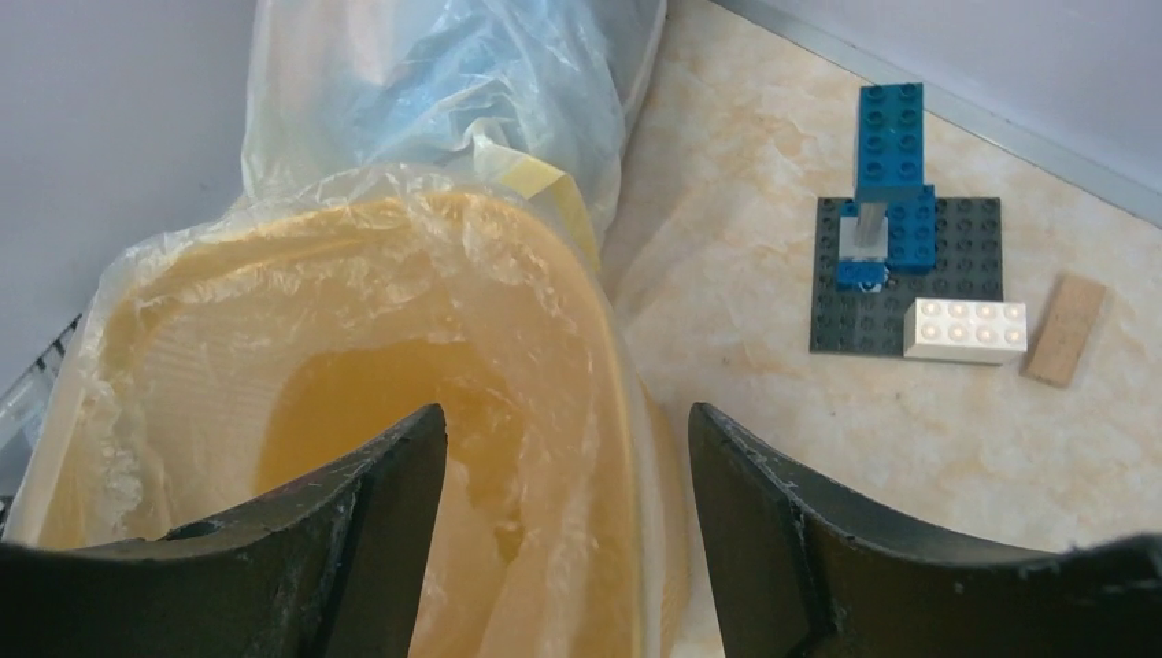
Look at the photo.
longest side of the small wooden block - 8 cm
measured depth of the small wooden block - 40 cm
